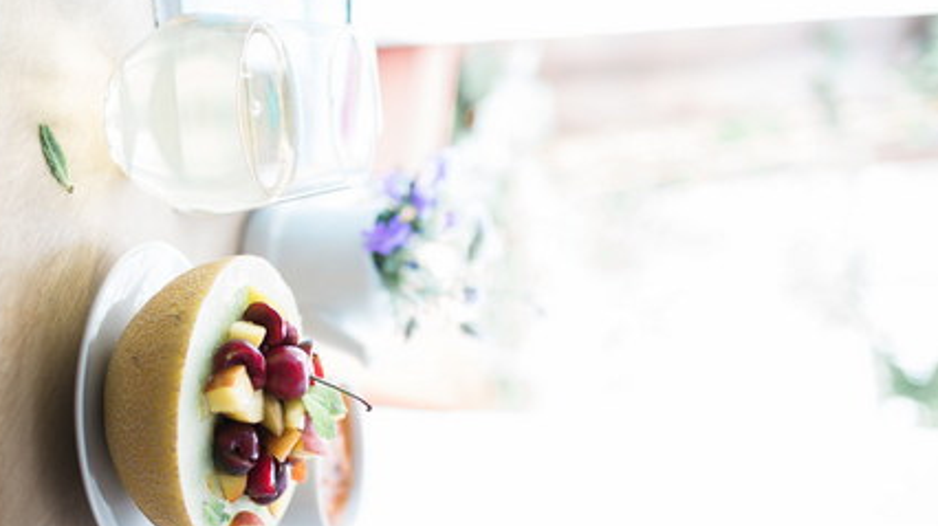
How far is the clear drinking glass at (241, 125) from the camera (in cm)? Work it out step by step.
Edge pixels: (104, 114), (378, 114)
Real size ≈ 19.2 cm
Size in the image = 378 − 104 = 274 px
Focal length ≈ 1110 px
Depth = focal length × real size / size in the image = 1110 × 19.2 / 274 = 77.8 cm
